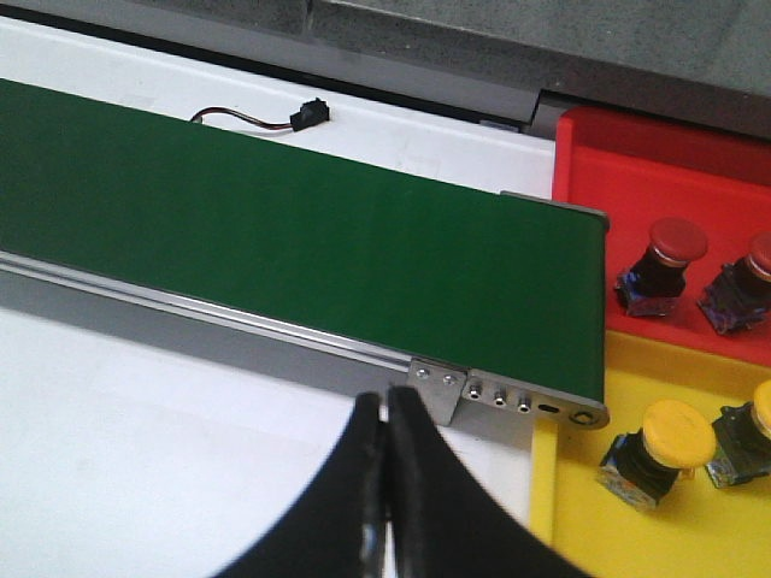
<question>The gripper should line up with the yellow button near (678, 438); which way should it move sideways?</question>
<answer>right</answer>
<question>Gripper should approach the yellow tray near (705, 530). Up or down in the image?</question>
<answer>down</answer>
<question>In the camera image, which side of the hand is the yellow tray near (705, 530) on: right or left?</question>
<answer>right</answer>
